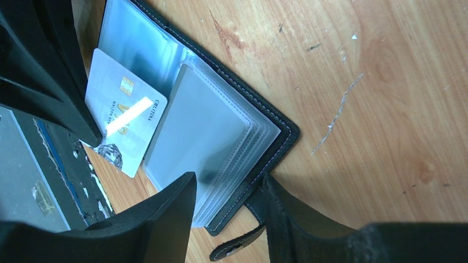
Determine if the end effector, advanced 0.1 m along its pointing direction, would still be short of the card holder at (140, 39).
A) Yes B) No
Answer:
B) No
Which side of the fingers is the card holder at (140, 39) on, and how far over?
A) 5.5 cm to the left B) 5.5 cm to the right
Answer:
A) 5.5 cm to the left
